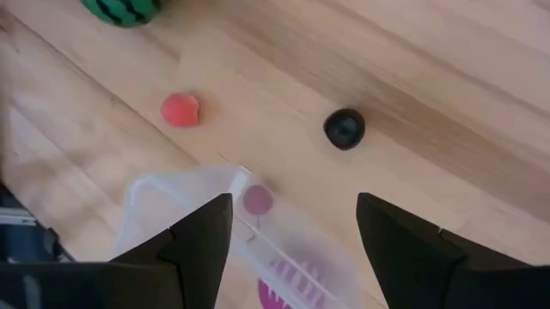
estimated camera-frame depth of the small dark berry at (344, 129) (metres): 0.18
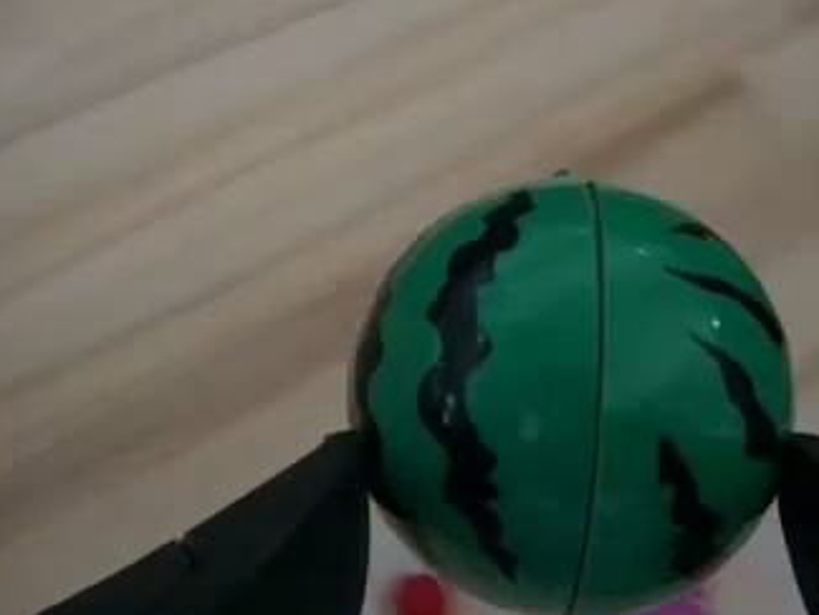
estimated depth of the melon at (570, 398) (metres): 0.09
